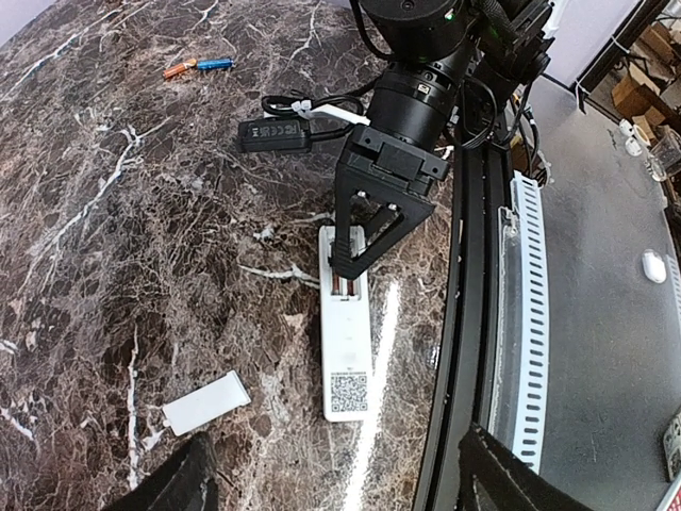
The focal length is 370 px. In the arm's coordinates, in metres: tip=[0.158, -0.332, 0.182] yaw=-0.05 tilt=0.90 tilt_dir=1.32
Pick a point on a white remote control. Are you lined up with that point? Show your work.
White remote control: pixel (346, 319)
Spot straight below the gripper: (284, 435)
Offset right in the picture: about 0.042 m
Offset up in the picture: about 0.085 m
Picture right, in the arm's axes = (cos(yaw), sin(yaw)) = (cos(-0.05), sin(-0.05)) = (0.999, -0.050)
Picture up, in the arm's axes = (-sin(yaw), cos(yaw)) = (0.050, 0.999)
Move = offset right * picture right + offset up * picture up = 0.042 * (0.999, -0.050) + 0.085 * (0.050, 0.999) = (0.046, 0.083) m
Goal = tip + move = (0.158, -0.332) + (0.046, 0.083) = (0.204, -0.249) m
Length of the move = sqrt(0.046^2 + 0.083^2) = 0.095 m
Lined up (within 0.02 m)? 0.095 >= 0.02, so no
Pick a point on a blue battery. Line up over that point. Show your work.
Blue battery: pixel (223, 63)
Spot straight below the gripper: (284, 435)
Offset right in the picture: about -0.094 m
Offset up in the picture: about 0.386 m
Picture right, in the arm's axes = (cos(yaw), sin(yaw)) = (cos(-0.05), sin(-0.05)) = (0.999, -0.050)
Picture up, in the arm's axes = (-sin(yaw), cos(yaw)) = (0.050, 0.999)
Move = offset right * picture right + offset up * picture up = -0.094 * (0.999, -0.050) + 0.386 * (0.050, 0.999) = (-0.075, 0.390) m
Goal = tip + move = (0.158, -0.332) + (-0.075, 0.390) = (0.083, 0.058) m
Length of the move = sqrt((-0.075)^2 + 0.390^2) = 0.397 m
Lined up before the move (within 0.02 m)? 0.397 >= 0.02, so no
